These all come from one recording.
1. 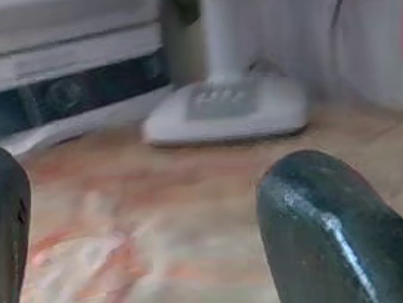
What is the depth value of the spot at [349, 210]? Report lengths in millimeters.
82 millimeters
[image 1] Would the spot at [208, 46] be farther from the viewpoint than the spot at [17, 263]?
Yes
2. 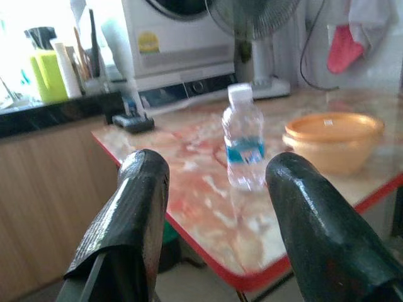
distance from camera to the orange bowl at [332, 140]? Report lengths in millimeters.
302 millimeters
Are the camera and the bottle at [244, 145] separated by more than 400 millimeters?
No
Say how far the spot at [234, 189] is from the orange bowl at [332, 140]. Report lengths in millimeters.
133 millimeters
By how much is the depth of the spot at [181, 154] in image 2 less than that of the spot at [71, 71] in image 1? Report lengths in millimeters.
557 millimeters
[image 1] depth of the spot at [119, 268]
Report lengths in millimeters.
494 millimeters
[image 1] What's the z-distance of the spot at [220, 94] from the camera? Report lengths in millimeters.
868 millimeters
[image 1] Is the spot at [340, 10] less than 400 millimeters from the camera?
No
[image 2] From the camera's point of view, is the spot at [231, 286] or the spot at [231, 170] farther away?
The spot at [231, 170]
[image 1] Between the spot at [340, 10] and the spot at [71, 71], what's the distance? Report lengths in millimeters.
459 millimeters
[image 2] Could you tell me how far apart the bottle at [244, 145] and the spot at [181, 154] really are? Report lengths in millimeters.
212 millimeters
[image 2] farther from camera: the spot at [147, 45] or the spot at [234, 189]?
The spot at [147, 45]
